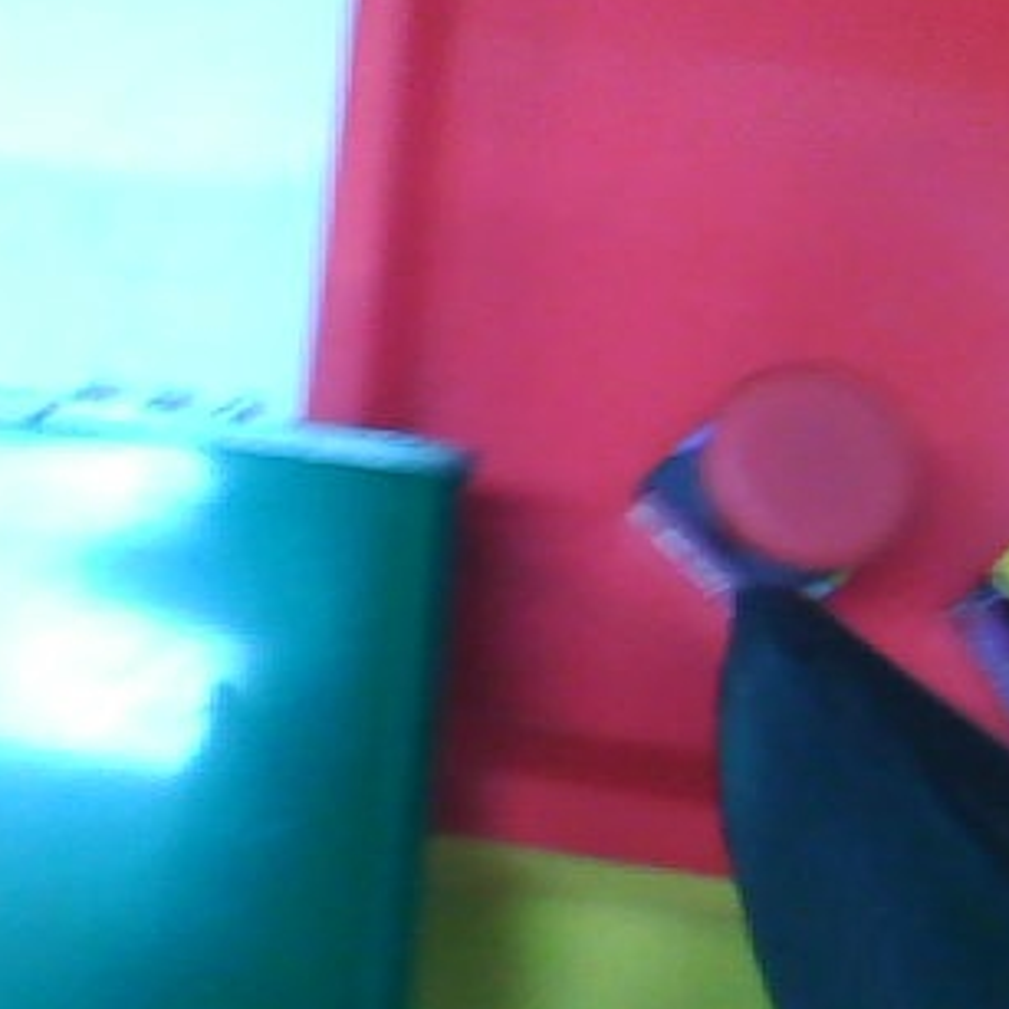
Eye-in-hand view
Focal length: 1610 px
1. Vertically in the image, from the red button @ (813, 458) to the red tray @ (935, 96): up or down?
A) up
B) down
A)
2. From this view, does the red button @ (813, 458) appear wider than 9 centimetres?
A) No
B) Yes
A)
